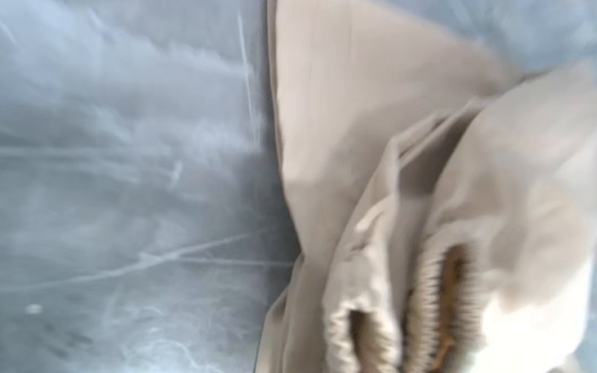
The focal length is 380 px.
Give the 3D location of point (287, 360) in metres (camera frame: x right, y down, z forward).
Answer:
(-0.005, 0.066, 0.149)

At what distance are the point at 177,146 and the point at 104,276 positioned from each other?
0.050 m

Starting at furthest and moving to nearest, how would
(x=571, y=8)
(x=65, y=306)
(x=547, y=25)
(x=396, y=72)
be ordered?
1. (x=571, y=8)
2. (x=547, y=25)
3. (x=396, y=72)
4. (x=65, y=306)

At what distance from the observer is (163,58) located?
0.138 metres

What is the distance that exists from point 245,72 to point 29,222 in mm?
96

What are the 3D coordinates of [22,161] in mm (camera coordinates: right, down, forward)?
(-84, -7, 107)

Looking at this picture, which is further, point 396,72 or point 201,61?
point 396,72

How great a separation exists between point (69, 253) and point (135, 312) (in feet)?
0.093

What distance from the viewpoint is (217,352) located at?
13.8cm

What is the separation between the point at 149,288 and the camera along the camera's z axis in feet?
0.411

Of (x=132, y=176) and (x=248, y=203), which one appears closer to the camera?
(x=132, y=176)

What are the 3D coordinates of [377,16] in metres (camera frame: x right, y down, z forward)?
(0.041, -0.085, 0.214)

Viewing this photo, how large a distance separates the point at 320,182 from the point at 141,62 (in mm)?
86

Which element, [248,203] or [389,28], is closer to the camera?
[248,203]

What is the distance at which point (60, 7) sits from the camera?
0.387 ft

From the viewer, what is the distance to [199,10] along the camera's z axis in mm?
149

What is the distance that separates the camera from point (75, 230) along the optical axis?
0.371ft

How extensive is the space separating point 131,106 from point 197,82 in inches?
1.08

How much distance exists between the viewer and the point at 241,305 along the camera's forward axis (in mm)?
146

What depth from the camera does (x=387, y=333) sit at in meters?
0.124

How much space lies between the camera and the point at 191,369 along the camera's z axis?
13.1 cm

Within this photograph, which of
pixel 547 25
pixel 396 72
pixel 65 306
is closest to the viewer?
pixel 65 306

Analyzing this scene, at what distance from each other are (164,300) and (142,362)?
0.020 metres
